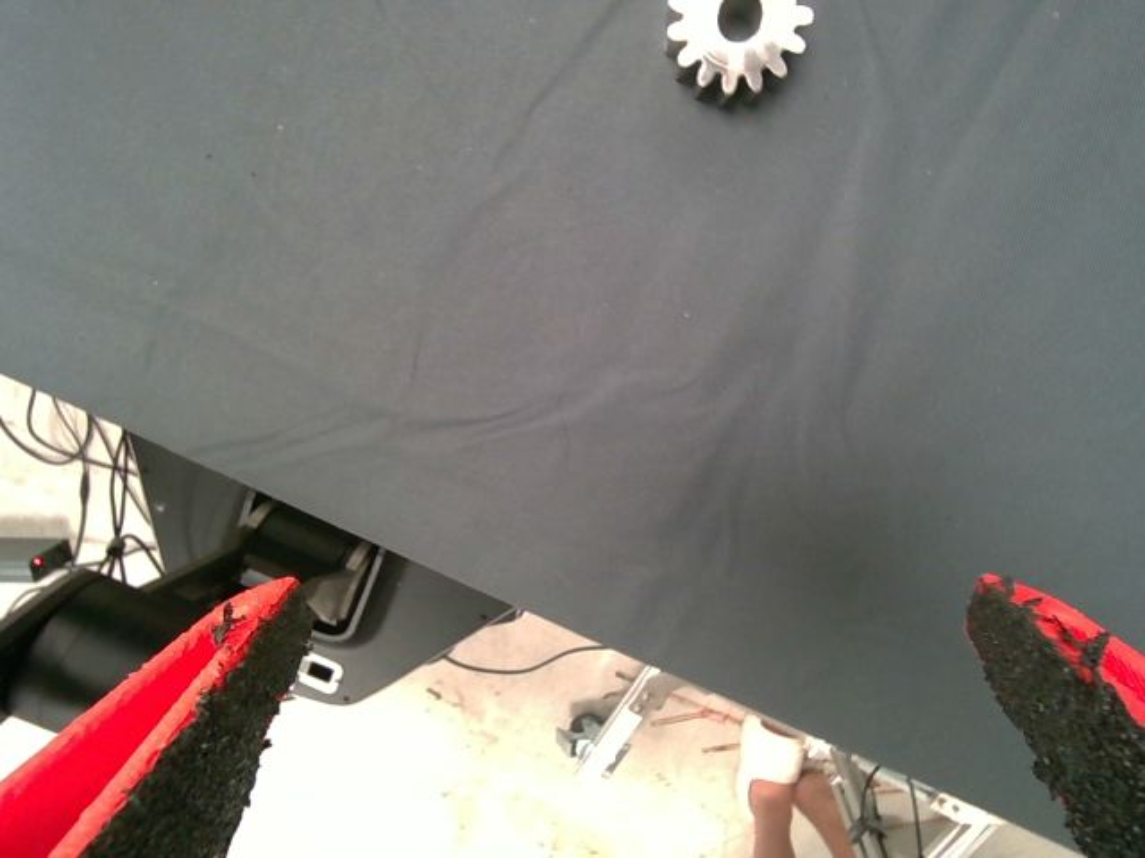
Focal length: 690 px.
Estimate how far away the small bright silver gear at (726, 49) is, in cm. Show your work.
Physical size: about 5.1 cm
Opposite edges: (671, 49), (804, 49)
Size in the image = 804 - 671 = 133 px
Depth = focal length * physical size / size in the image = 690 * 5.1 / 133 = 26.5 cm
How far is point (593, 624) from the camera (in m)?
0.342
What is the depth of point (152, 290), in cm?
30.7
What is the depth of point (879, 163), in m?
0.284
